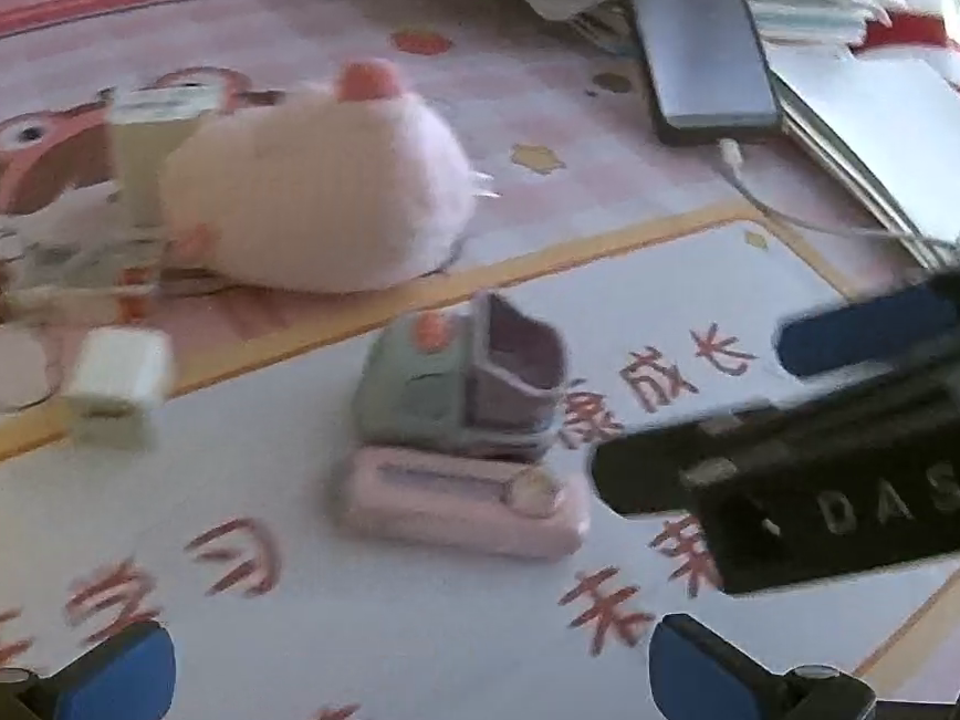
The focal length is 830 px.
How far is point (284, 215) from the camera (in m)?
0.257
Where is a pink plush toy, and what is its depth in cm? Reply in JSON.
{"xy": [350, 187], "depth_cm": 24.9}
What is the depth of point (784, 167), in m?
0.409
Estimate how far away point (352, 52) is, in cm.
44.2
